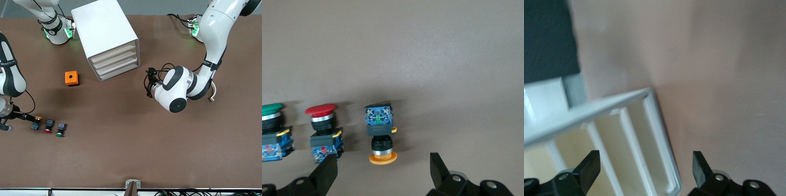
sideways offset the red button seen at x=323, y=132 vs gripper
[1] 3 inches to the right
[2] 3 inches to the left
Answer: [2]
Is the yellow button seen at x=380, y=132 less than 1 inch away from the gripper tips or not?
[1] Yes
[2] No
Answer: [2]
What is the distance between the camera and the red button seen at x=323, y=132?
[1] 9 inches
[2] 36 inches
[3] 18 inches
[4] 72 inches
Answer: [1]
